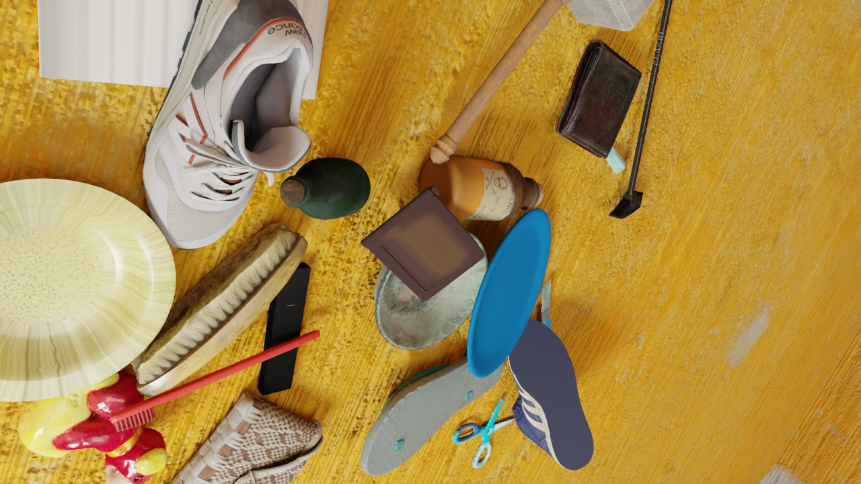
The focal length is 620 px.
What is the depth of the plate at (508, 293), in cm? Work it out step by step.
Edge pixels: (540, 208), (477, 377)
Real size parallel to the image plane ≈ 22.8 cm
Apparent size = √((540 − 477)² + (377 − 208)²) = 180 px
Distance = focal length × real size / apparent size = 620 × 22.8 / 180 = 78.5 cm
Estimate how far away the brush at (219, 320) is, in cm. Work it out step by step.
Edge pixels: (138, 389), (299, 234)
Real size parallel to the image plane ≈ 20.3 cm
Apparent size = √((299 − 138)² + (389 − 234)²) = 223 px
Distance = focal length × real size / apparent size = 620 × 20.3 / 223 = 56.4 cm
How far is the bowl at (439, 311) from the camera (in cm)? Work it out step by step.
Edge pixels: (373, 294), (477, 294)
Real size parallel to the image plane ≈ 12.0 cm
Apparent size = 477 − 373 = 104 px
Distance = focal length × real size / apparent size = 620 × 12.0 / 104 = 71.5 cm
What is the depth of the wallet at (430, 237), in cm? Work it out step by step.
Edge pixels: (390, 270), (456, 219)
Real size parallel to the image plane ≈ 8.7 cm
Apparent size = √((456 − 390)² + (270 − 219)²) = 83 px
Distance = focal length × real size / apparent size = 620 × 8.7 / 83 = 65.0 cm
